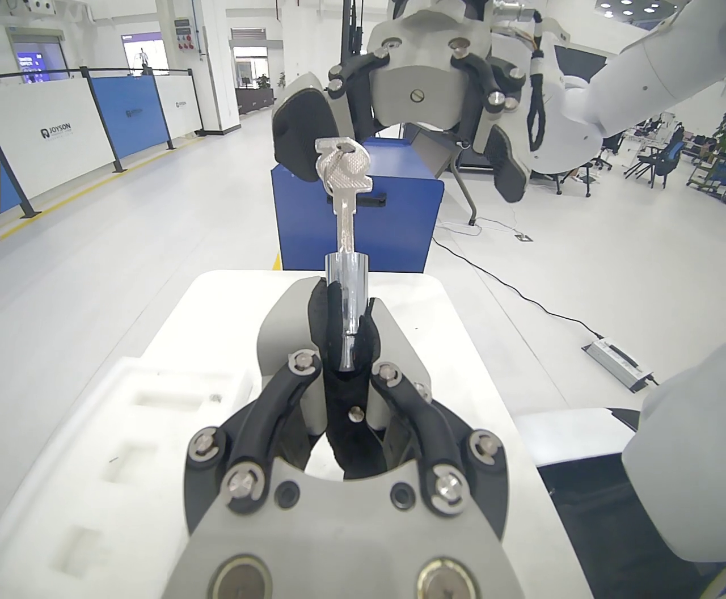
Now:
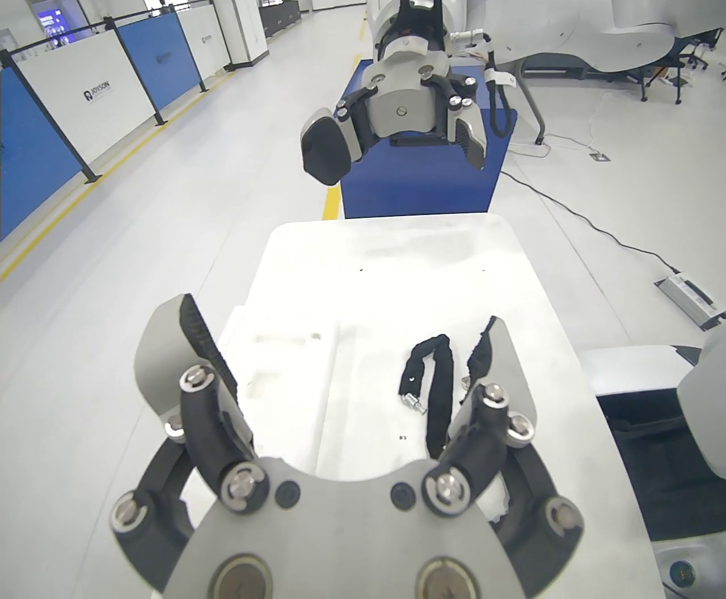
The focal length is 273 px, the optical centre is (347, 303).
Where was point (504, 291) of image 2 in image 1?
[437, 351]
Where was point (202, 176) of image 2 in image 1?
[151, 224]
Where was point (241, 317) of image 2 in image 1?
[129, 371]
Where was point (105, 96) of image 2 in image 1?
[64, 137]
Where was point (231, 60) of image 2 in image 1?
[203, 126]
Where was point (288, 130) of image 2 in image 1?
[247, 195]
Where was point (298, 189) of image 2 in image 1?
[246, 245]
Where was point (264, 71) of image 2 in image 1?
[233, 142]
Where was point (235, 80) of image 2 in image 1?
[203, 145]
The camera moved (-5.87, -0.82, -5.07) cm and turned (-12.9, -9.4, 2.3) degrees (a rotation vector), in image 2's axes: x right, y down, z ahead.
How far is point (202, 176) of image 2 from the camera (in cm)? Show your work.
In image 1: (151, 224)
Lens distortion: too large to triangulate
Depth: about 226.5 cm
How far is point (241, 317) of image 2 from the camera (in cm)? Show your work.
In image 1: (129, 371)
Lens distortion: too large to triangulate
Depth: about 50.6 cm
